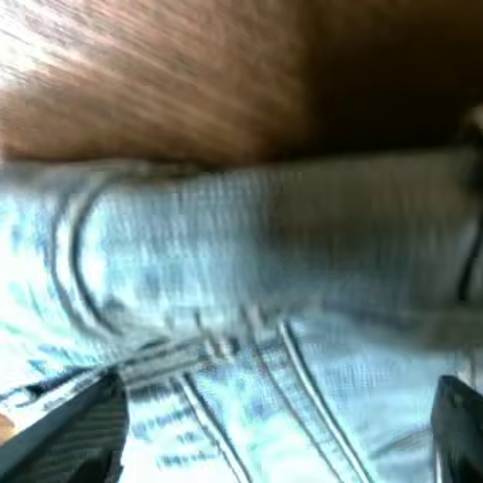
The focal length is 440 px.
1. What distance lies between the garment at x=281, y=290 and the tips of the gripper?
About 2.4 cm straight-line.
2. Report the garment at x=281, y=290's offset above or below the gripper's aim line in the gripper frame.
The gripper should go 2.4 cm up.
